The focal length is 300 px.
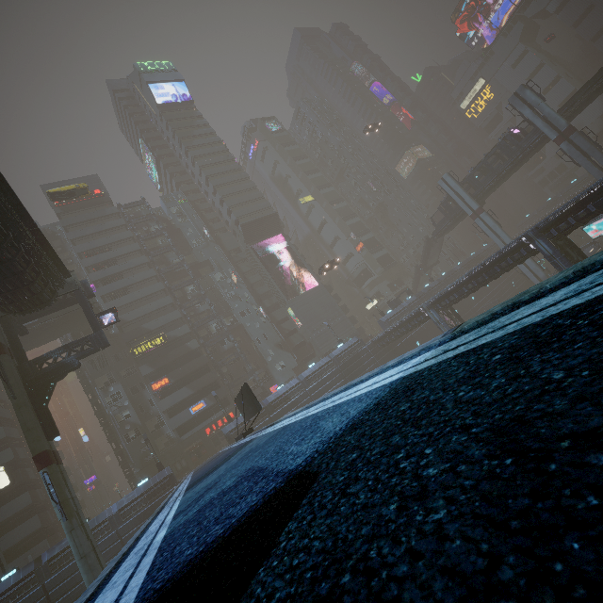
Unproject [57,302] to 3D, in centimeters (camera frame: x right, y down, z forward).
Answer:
(-2248, 13, 2783)

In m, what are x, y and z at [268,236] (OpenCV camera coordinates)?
(-7.17, -14.04, 64.62)

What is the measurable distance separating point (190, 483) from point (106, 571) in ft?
26.8

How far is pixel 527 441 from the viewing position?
0.91m

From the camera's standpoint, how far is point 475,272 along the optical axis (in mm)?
29578

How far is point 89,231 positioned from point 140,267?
10.7 m

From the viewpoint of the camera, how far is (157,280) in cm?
5366

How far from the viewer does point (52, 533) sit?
3812cm

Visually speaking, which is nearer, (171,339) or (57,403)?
(171,339)

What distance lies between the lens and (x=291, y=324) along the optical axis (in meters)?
60.3

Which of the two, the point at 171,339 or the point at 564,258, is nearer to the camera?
the point at 564,258

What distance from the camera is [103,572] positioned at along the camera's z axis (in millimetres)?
4527

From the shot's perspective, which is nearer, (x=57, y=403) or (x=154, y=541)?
(x=154, y=541)

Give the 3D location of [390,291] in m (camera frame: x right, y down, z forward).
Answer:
(23.35, -2.59, 79.06)

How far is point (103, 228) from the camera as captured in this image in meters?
53.1

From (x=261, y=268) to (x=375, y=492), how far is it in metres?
61.1

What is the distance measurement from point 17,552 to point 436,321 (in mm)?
56295

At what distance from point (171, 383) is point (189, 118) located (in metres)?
60.7

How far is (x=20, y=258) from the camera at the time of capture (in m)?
18.0

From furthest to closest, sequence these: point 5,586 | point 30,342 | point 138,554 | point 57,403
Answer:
point 57,403 → point 30,342 → point 5,586 → point 138,554

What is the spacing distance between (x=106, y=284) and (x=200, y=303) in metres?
14.9

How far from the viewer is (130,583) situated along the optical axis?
2707mm

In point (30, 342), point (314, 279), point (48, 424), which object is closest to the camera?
point (48, 424)
